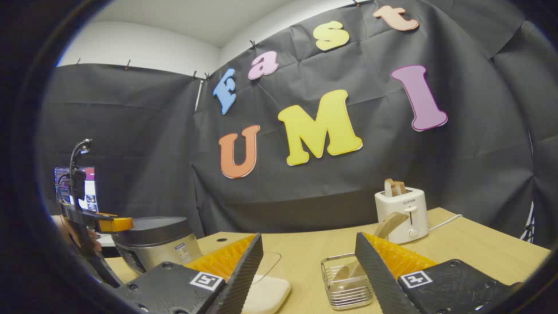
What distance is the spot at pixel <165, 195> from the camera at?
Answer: 107.4cm
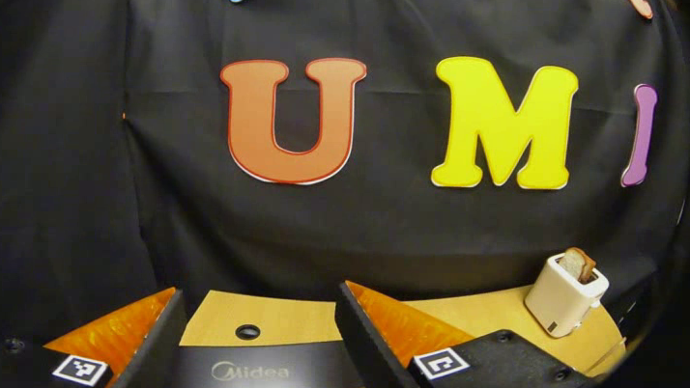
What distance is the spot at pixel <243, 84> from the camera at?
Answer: 62.7cm
